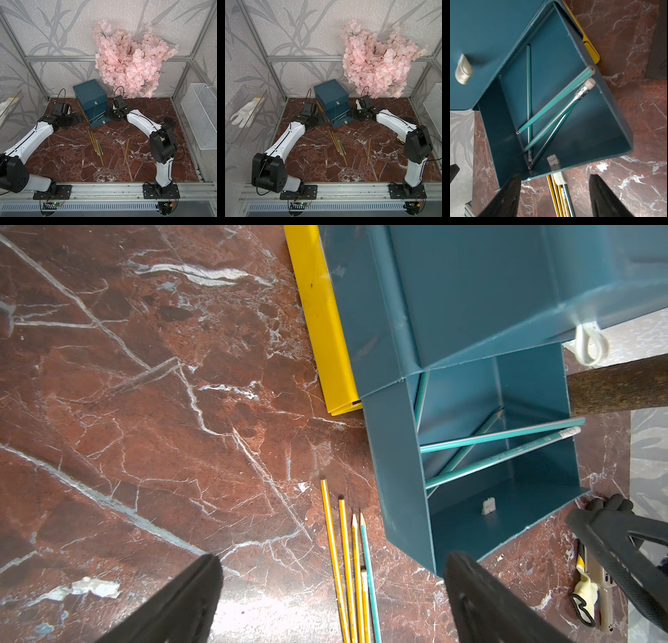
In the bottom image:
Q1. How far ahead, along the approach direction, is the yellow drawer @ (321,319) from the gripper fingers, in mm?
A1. 176

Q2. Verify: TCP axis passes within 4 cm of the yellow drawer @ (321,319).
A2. no

